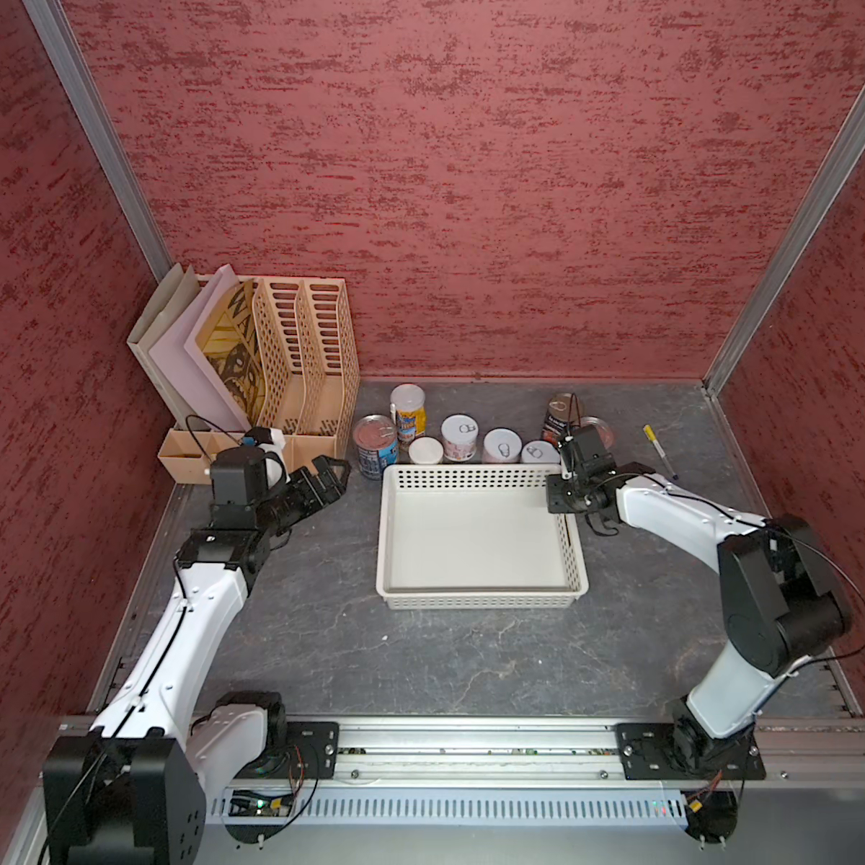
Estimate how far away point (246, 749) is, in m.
0.600
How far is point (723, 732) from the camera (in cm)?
62.3
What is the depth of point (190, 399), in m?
0.963
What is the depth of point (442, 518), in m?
1.006
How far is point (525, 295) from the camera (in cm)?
108.8
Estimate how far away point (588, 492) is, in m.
0.712
